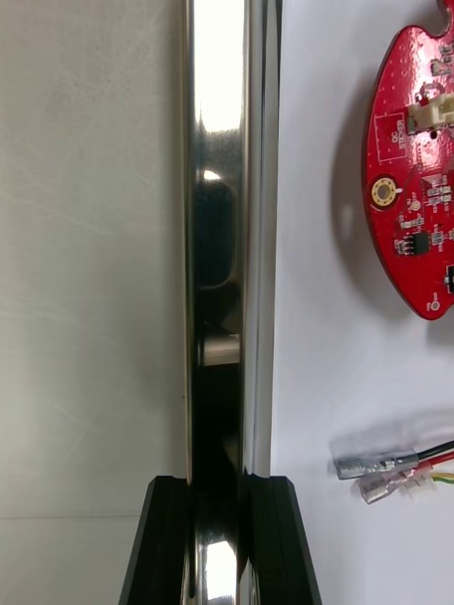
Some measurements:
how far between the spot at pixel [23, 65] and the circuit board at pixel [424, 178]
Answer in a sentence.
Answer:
A straight line from the spot at pixel [23, 65] to the circuit board at pixel [424, 178] would be 11.1 cm long.
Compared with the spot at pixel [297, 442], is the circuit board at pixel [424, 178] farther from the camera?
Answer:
No.
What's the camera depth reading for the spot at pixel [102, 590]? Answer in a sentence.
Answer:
Seen from the camera, the spot at pixel [102, 590] lies at a depth of 14.2 cm.
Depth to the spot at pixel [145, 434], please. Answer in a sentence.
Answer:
The z-distance from the camera to the spot at pixel [145, 434] is 12.8 cm.
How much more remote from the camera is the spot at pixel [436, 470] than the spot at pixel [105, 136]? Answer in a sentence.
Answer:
The difference in camera distance, the spot at pixel [436, 470] minus the spot at pixel [105, 136], is 3.0 cm.
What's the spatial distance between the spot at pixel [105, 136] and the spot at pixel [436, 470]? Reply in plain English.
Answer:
Straight-line distance, the spot at pixel [105, 136] to the spot at pixel [436, 470]: 15.1 cm.
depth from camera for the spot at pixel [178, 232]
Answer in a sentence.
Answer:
The spot at pixel [178, 232] lies at roughly 11.4 cm from the camera.
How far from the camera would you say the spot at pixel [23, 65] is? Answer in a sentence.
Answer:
The spot at pixel [23, 65] appears at a camera distance of 10.1 cm.
